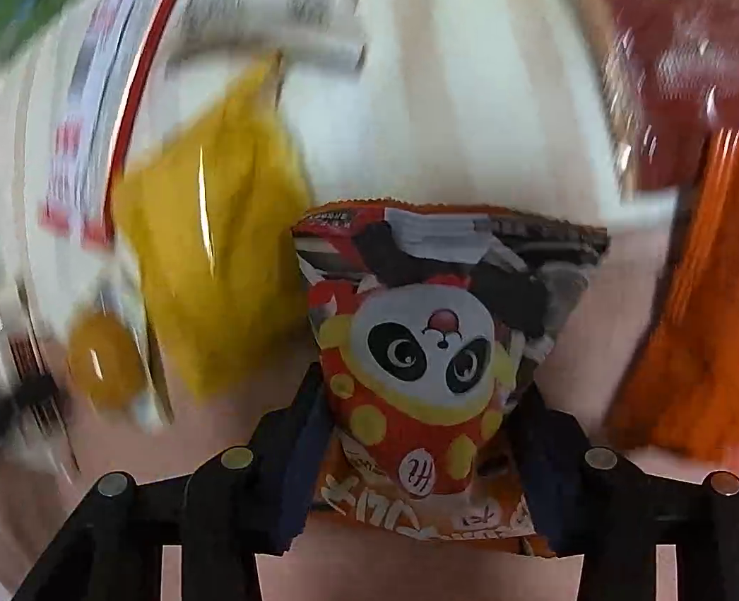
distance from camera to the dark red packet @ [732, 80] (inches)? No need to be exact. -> around 3 inches
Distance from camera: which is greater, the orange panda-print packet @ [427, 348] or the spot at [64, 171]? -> the spot at [64, 171]
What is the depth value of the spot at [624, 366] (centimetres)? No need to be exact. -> around 10 centimetres
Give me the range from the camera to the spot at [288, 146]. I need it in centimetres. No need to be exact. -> around 12 centimetres
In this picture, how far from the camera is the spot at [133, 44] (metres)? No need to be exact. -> around 0.14 metres
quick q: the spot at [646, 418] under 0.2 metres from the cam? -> yes
